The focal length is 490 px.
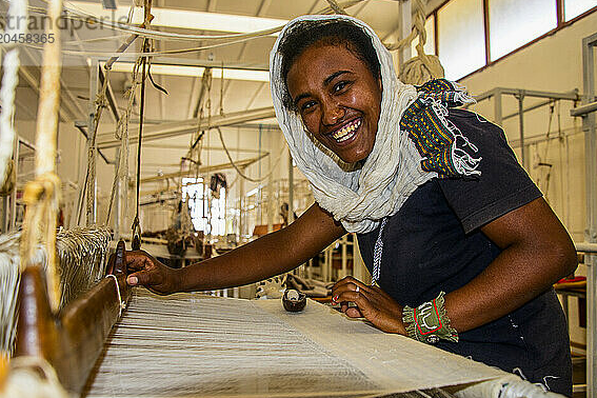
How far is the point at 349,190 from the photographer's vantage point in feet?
3.47

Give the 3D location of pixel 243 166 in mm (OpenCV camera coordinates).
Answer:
(-553, -324, 4951)

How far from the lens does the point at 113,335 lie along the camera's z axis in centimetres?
65

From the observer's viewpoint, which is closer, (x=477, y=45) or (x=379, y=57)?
(x=379, y=57)

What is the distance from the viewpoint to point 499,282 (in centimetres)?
74

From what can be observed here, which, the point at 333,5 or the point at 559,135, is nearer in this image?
the point at 333,5

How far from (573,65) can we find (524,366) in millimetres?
4487

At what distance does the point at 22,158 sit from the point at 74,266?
4.65 metres

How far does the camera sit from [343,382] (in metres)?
0.51

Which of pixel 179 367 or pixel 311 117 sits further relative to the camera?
pixel 311 117

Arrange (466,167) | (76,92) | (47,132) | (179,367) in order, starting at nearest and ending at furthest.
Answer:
1. (47,132)
2. (179,367)
3. (466,167)
4. (76,92)

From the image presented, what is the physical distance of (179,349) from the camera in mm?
610

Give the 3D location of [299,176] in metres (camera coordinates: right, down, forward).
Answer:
(0.02, -0.47, 10.31)

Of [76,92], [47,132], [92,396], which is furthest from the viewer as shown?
[76,92]

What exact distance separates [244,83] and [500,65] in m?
3.86

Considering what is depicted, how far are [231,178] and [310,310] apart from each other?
10.5 m

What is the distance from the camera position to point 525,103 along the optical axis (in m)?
5.19

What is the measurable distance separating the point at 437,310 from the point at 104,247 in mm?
615

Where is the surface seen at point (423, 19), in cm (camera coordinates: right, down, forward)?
(34, -49, 135)

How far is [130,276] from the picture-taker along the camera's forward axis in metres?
0.96

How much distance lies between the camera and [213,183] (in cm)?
409

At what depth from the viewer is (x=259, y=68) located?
2.35 m

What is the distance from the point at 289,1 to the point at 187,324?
5.14 meters
